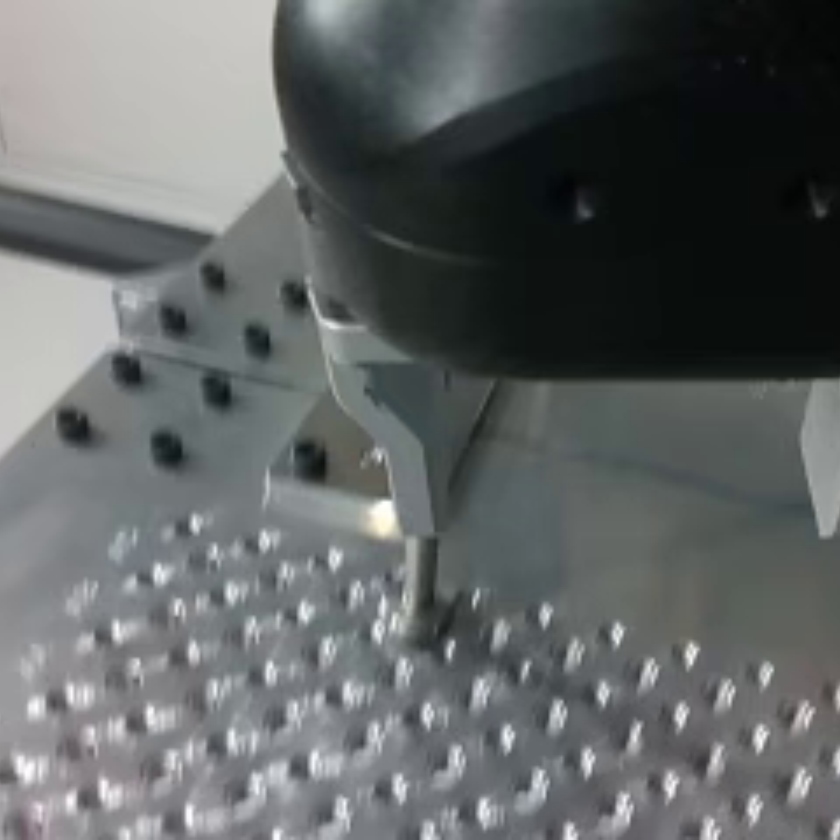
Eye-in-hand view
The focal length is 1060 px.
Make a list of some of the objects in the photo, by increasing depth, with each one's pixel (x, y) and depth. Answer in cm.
1. black bolt: [309, 456]; 31.1 cm
2. black bolt: [71, 425]; 31.4 cm
3. black bolt: [166, 446]; 31.4 cm
4. black bolt: [124, 369]; 33.7 cm
5. black bolt: [215, 390]; 33.7 cm
6. black bolt: [257, 341]; 36.0 cm
7. black bolt: [173, 320]; 36.1 cm
8. black bolt: [292, 292]; 38.3 cm

